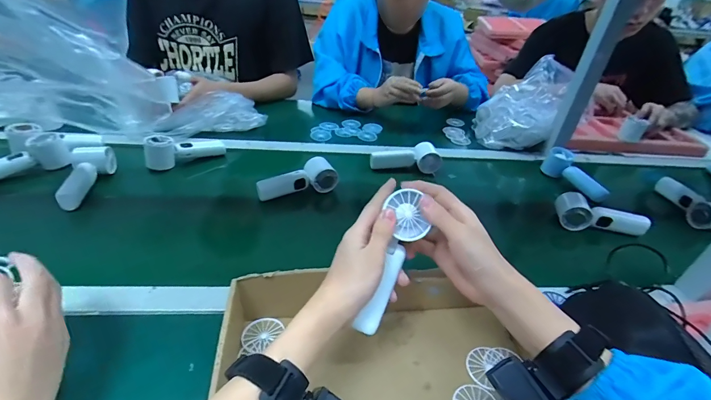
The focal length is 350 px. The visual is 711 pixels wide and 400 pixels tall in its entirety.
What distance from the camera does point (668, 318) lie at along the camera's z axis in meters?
0.401

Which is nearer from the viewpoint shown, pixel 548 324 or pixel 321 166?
pixel 548 324

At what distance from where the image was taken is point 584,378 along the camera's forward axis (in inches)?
11.08

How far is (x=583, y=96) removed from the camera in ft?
2.490

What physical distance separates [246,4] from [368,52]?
369 millimetres

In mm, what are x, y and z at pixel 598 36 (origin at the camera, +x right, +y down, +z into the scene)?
(488, -327, 700)

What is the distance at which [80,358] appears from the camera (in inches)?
14.71

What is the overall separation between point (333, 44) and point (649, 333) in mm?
1015

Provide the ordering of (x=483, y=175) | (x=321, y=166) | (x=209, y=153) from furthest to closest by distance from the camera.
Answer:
(x=483, y=175), (x=209, y=153), (x=321, y=166)

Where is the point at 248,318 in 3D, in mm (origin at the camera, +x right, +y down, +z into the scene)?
(-135, 149, 439)

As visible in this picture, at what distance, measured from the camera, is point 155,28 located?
98.2 centimetres

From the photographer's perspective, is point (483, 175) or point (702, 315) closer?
point (702, 315)

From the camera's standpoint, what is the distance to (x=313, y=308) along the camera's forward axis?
12.15 inches

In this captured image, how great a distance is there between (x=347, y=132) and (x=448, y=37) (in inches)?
17.78

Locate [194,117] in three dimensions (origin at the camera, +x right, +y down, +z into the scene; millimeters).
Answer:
(-379, -195, 823)

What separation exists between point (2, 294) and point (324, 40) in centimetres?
100.9

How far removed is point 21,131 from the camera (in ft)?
2.447

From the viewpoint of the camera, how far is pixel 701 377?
0.255m

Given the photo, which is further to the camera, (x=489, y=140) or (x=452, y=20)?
(x=452, y=20)

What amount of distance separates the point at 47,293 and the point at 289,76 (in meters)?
0.895

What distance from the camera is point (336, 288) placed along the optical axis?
1.052 ft

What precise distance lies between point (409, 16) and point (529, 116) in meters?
0.426

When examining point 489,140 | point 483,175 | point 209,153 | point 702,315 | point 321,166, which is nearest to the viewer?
point 702,315
